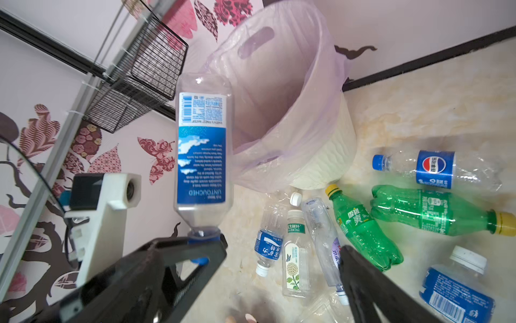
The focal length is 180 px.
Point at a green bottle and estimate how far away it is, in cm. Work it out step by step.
Position in the image: (362, 231)
Edges: (347, 238), (372, 218)
Apparent size = sqrt((372 - 347)^2 + (238 - 218)^2) = 32 px
True size ≈ 5.7 cm
Depth = focal length * true size / apparent size = 180 * 5.7 / 32 = 32.1 cm
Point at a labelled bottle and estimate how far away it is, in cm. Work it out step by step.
Position in the image: (443, 169)
Edges: (436, 186), (438, 151)
Apparent size = sqrt((438 - 436)^2 + (186 - 151)^2) = 35 px
True size ≈ 5.4 cm
Depth = focal length * true size / apparent size = 180 * 5.4 / 35 = 27.8 cm
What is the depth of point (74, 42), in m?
0.51
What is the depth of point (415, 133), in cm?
36.6
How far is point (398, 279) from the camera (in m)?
0.32
